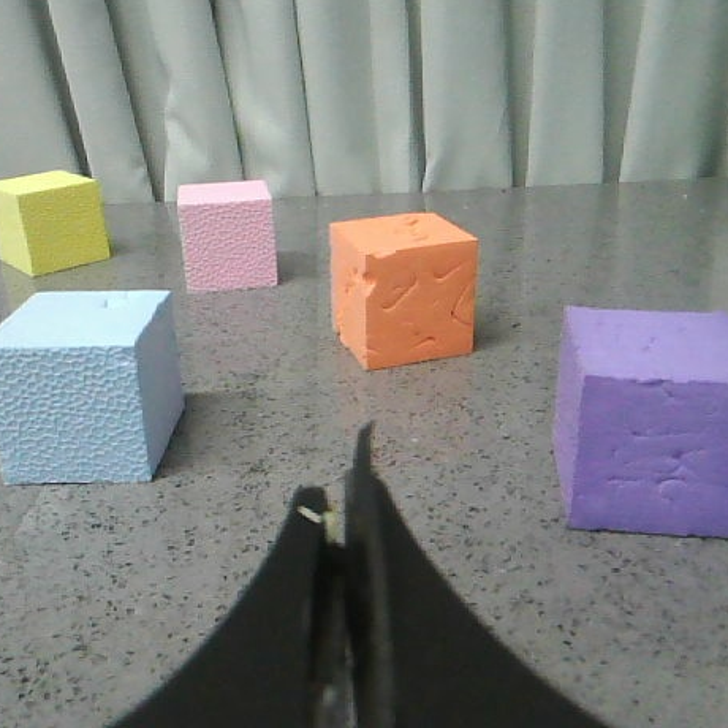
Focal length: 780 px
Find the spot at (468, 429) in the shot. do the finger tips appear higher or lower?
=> Lower.
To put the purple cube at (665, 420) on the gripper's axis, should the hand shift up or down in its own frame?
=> Down.
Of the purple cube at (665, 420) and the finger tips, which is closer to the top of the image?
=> The purple cube at (665, 420).
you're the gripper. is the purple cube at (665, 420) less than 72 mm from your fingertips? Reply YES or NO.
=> NO.
